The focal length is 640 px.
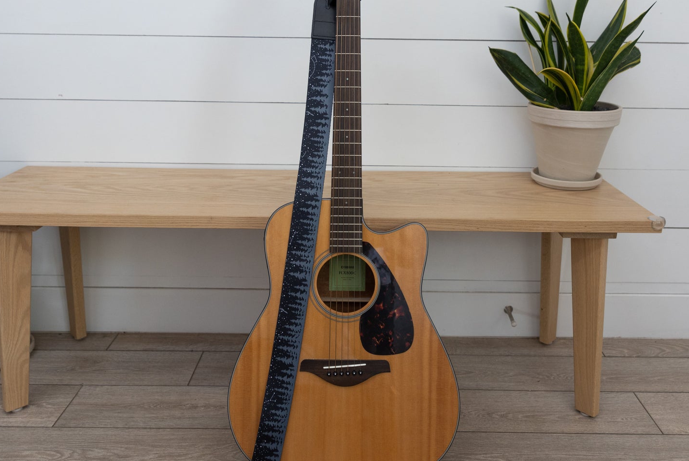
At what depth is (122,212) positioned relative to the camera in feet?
4.79

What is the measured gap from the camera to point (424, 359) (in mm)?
1363

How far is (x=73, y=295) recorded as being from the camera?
1937mm

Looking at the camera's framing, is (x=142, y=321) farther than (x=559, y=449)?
Yes

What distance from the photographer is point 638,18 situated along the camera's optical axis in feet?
5.17

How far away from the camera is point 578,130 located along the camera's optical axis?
1.57 meters

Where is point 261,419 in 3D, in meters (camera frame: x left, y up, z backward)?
(0.17, -0.39, -1.35)

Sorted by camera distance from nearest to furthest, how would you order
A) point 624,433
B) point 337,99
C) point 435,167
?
point 337,99
point 624,433
point 435,167

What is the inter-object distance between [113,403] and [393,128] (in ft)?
3.48

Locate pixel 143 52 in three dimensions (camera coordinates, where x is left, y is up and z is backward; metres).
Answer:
(0.57, 0.50, -1.78)

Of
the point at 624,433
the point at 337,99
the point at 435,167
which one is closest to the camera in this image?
the point at 337,99

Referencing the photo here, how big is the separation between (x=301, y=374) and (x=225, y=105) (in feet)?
2.77

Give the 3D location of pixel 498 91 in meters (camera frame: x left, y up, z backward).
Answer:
(-0.44, 0.40, -1.81)

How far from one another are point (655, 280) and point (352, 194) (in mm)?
1184

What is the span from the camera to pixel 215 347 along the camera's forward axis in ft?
6.46

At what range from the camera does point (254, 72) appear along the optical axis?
1790 millimetres

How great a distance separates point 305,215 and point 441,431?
54cm

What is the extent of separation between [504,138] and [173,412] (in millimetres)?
1178

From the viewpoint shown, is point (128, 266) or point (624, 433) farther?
point (128, 266)

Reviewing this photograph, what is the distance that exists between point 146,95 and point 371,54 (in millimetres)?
651

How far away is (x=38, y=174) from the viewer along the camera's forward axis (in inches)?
70.3

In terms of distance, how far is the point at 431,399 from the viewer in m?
1.37
